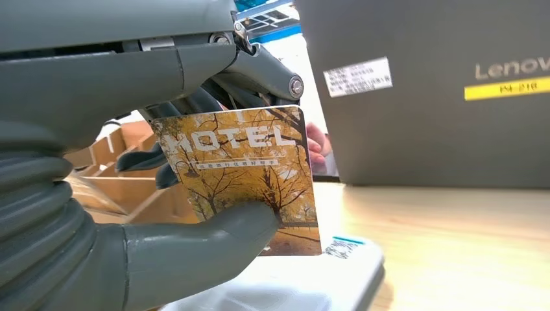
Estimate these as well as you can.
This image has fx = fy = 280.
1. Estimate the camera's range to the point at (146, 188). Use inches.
around 6.9 in
